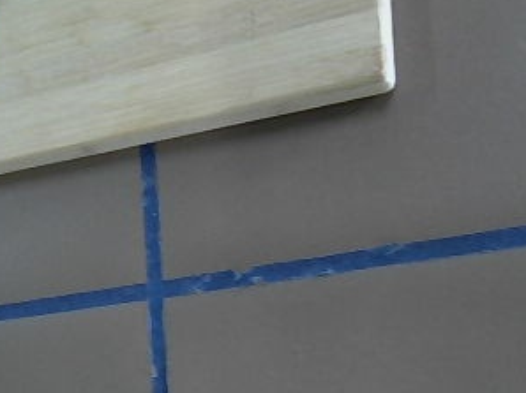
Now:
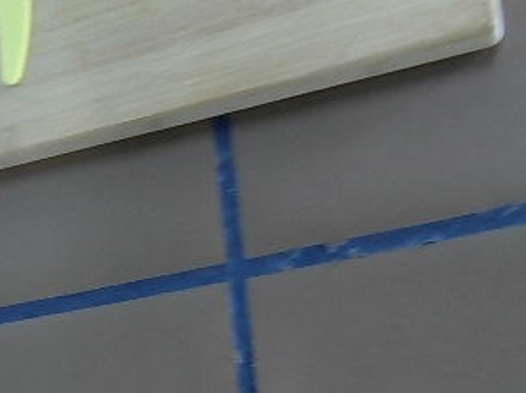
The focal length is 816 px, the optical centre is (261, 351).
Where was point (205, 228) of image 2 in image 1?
[130, 249]
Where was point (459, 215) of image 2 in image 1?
[351, 251]
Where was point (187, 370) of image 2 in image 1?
[110, 381]
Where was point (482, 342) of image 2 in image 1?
[365, 371]
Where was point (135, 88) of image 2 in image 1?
[69, 117]
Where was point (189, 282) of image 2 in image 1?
[115, 300]
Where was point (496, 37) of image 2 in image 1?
[389, 85]
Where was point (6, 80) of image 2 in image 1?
out of view
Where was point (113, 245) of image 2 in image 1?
[51, 261]
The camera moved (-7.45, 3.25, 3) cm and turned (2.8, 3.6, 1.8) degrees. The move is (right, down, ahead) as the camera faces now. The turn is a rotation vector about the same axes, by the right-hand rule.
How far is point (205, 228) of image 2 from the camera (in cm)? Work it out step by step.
Match in image 1: (130, 249)
Lens distortion: small
With the camera's turn undone = (130, 249) rotated by (-2.8, -3.6, -1.8) degrees = (75, 293)
Shift in x = 75 - 205 = -130 px
Pixels from centre = 75 - 261 = -186 px
Depth = (focal length * move right - pixels from centre * move ahead) / shift = (816 * (-7.45) - (-186) * 3) / (-130) = (-6079.2 - (-558)) / (-130) = -5521.2 / (-130) = 42.5 cm
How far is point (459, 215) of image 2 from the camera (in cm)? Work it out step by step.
Match in image 1: (351, 251)
Lens distortion: small
With the camera's turn undone = (351, 251) rotated by (-2.8, -3.6, -1.8) degrees = (297, 290)
Shift in x = 297 - 459 = -162 px
Pixels from centre = 297 - 261 = 36 px
Depth = (focal length * move right - pixels from centre * move ahead) / shift = (816 * (-7.45) - 36 * 3) / (-162) = (-6079.2 - 108) / (-162) = -6187.2 / (-162) = 38.2 cm
